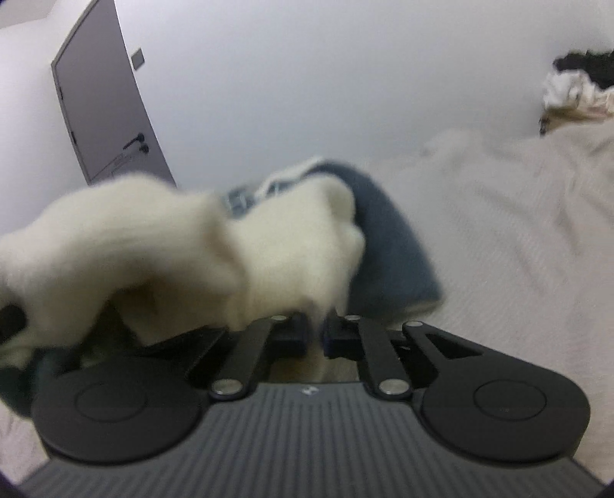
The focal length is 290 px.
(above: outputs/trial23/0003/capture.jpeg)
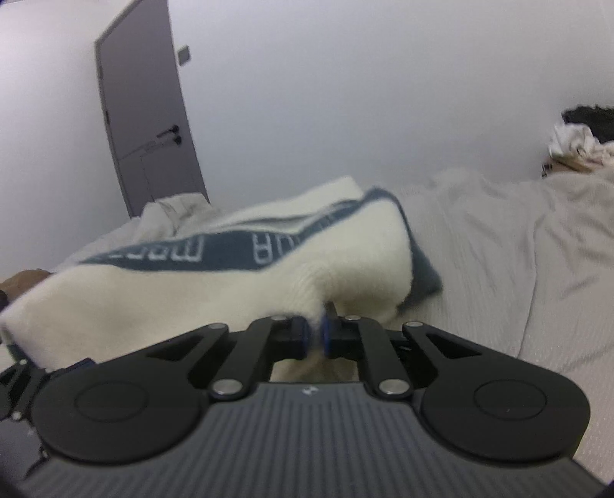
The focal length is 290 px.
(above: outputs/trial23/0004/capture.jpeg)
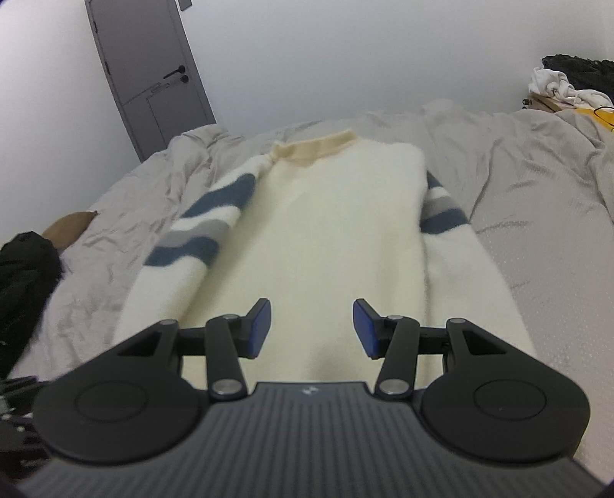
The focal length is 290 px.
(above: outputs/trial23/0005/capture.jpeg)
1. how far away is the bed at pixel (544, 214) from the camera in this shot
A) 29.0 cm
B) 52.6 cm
A)
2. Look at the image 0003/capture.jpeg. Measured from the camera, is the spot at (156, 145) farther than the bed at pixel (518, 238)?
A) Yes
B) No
A)
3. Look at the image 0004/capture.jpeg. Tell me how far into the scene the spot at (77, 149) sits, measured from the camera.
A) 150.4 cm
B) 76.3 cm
A)
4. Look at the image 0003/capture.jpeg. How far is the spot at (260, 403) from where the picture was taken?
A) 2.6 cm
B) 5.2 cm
B)
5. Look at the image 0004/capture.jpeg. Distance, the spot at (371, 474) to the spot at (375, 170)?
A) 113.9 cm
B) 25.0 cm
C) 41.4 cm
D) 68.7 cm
A)
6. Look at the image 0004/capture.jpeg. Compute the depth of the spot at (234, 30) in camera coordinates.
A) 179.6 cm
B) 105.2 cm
B)
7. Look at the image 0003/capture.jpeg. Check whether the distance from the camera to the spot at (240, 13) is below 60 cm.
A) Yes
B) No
B)
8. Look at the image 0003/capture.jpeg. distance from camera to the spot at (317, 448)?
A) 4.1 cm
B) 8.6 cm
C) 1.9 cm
A)
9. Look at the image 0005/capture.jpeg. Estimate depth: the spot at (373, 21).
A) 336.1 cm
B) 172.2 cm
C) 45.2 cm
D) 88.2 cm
D)
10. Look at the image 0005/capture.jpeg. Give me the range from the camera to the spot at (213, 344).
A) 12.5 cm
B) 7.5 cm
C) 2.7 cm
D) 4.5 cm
B)
